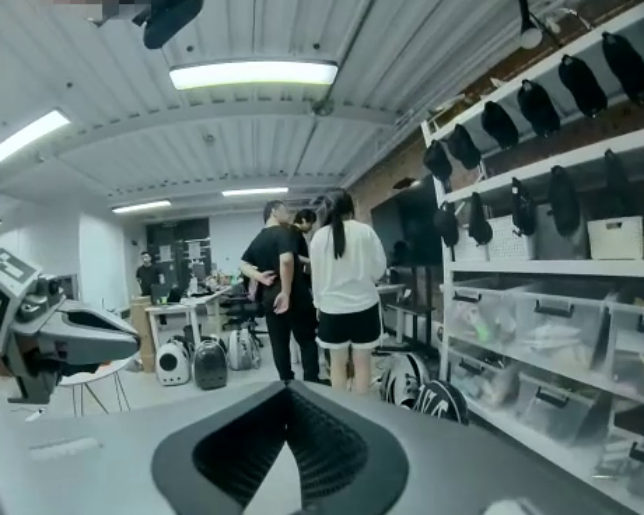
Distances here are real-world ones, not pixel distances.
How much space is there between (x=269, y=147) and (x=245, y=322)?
2.54m

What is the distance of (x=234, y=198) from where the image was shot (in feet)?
12.70

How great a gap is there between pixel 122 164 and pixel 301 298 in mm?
3221

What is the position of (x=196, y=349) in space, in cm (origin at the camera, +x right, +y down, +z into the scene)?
(-110.6, 81.5, 156.8)

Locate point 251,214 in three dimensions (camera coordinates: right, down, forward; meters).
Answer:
(-1.419, -0.894, 4.131)

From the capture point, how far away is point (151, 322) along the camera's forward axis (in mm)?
1711

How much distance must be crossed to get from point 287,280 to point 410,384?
1.03 meters

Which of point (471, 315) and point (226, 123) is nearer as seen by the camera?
point (471, 315)

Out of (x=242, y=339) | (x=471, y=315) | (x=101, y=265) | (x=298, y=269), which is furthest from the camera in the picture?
(x=101, y=265)

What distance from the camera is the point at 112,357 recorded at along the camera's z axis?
128 millimetres

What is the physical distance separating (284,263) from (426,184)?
1228 millimetres

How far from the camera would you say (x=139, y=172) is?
2487 millimetres

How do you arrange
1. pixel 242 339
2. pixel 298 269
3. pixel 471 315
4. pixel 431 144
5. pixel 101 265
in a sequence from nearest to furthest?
pixel 471 315, pixel 431 144, pixel 298 269, pixel 242 339, pixel 101 265

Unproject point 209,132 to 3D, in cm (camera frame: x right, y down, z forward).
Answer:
(-131.4, -157.5, 218.5)

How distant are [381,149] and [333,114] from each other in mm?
779

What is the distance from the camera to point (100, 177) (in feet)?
7.05

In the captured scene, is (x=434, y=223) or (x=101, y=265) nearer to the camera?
(x=434, y=223)

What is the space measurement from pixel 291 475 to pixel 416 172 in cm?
271.0

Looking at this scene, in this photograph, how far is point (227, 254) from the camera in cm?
396.4

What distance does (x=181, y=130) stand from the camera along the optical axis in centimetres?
199.8

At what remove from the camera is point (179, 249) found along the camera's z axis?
371.2 centimetres

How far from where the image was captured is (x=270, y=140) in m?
2.68

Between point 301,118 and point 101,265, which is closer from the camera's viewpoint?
point 301,118
